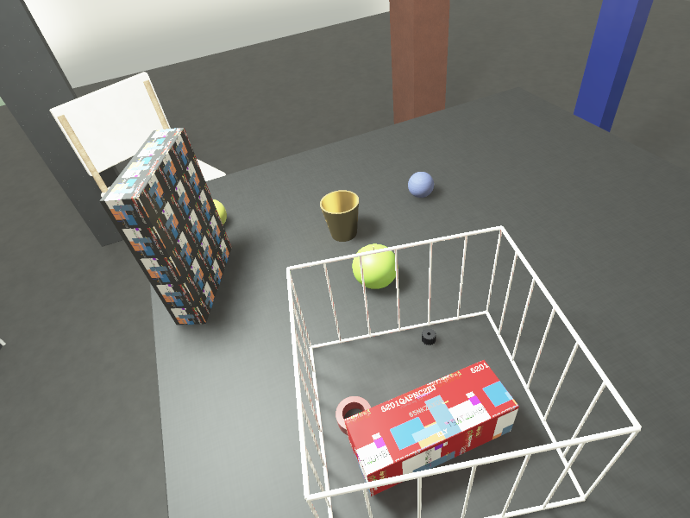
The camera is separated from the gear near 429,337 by 0.671 m.
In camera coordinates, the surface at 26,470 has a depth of 1.517 m.
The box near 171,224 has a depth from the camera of 0.662 m.
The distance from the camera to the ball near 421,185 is 0.921 m.
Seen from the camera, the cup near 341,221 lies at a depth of 0.835 m.
